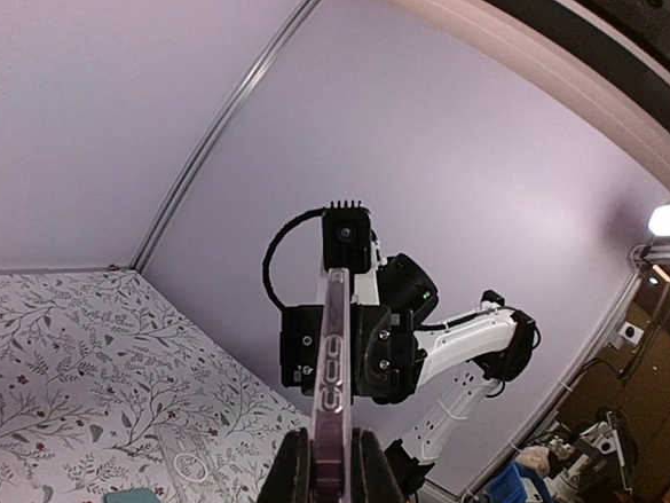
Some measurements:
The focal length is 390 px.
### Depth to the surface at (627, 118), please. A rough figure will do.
1.79 m

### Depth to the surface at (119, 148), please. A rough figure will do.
0.68 m

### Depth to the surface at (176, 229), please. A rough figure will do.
0.94 m

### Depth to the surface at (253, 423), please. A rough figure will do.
0.67 m

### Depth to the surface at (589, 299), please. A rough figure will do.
0.75 m

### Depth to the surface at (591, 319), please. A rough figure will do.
0.75 m

